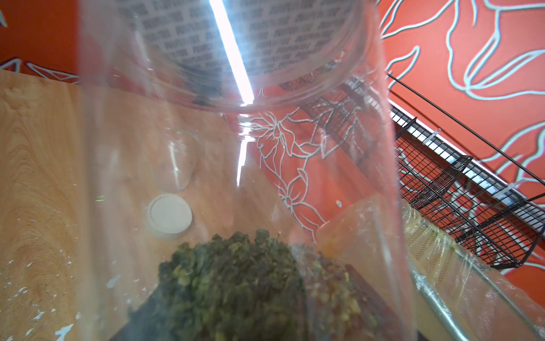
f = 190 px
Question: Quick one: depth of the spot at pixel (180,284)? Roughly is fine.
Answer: 3 in

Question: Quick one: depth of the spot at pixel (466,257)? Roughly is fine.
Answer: 11 in

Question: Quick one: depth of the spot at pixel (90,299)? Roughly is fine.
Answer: 10 in

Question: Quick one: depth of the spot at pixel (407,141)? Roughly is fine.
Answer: 18 in

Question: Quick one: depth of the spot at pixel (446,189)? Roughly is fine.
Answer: 16 in

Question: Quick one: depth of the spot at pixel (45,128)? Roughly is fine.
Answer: 14 in

